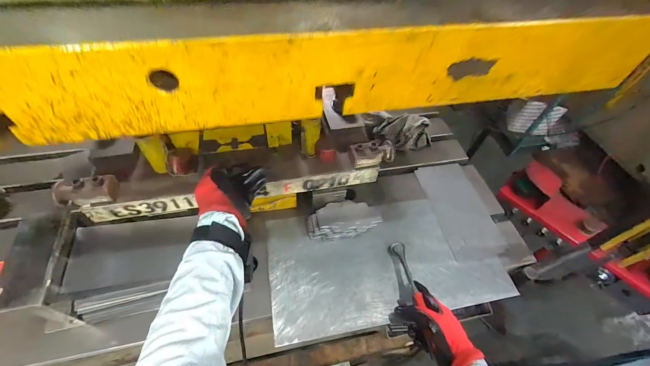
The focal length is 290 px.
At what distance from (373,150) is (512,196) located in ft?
2.635

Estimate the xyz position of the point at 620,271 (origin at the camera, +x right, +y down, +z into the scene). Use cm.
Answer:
(94.2, 28.3, 93.1)

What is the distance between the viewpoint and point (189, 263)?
0.344 m

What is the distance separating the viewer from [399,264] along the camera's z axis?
622mm

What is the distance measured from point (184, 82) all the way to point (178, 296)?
0.720 feet

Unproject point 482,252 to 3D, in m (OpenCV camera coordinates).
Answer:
(0.353, 0.156, 0.654)

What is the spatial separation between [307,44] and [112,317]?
1.975ft

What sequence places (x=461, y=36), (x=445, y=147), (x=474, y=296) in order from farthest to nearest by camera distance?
(x=445, y=147) → (x=474, y=296) → (x=461, y=36)

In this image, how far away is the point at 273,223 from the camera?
65.8 centimetres

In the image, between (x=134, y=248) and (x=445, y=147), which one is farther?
(x=445, y=147)

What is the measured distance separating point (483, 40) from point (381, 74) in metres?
0.100

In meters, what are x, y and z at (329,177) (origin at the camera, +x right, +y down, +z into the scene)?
(0.010, -0.012, 0.610)

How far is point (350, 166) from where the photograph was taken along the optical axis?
61.3 cm

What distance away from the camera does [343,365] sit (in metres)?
1.200

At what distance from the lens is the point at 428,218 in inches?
28.25

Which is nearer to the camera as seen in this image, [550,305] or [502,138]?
[550,305]

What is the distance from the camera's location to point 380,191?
0.712 meters

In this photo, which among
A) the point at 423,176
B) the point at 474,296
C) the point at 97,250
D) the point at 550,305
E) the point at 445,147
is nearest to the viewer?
the point at 97,250

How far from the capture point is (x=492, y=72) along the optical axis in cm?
31.4

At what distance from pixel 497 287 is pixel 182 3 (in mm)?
719

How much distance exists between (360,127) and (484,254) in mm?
397

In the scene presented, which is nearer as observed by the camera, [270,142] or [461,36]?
[461,36]

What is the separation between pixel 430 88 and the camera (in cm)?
31.2
